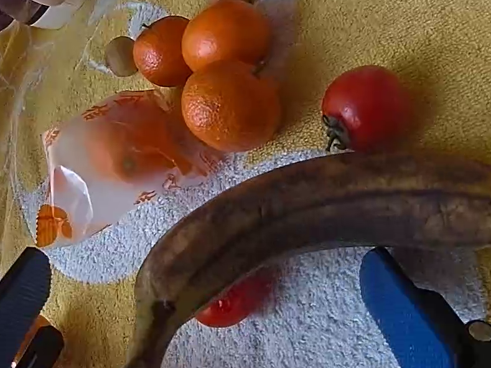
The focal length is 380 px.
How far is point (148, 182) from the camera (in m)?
0.170
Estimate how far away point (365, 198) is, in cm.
9.7
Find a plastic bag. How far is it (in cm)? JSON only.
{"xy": [127, 150], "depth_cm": 16.4}
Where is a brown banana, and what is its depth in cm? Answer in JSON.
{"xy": [335, 201], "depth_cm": 10.1}
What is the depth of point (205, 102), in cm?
14.3
